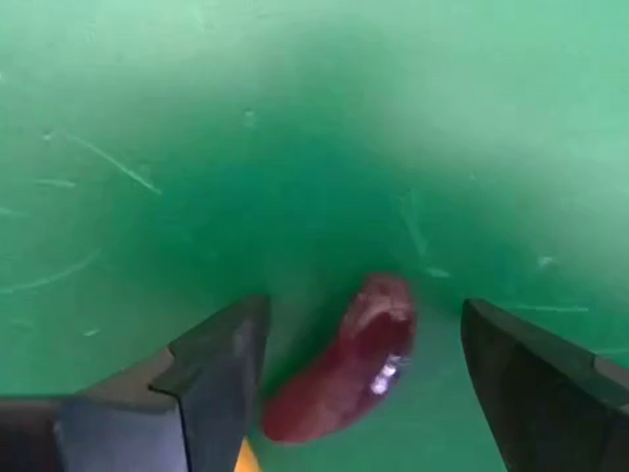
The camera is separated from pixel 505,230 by 10.5 cm.
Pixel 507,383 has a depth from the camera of 8.3 cm.
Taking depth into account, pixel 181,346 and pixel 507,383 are 6.3 cm apart.
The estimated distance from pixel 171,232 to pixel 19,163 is 3.7 cm.
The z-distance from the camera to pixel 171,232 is 10.4 cm.
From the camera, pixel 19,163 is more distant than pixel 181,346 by 2.5 cm.
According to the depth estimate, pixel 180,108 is 9.5 cm from the camera.
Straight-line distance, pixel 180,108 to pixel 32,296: 6.2 cm.
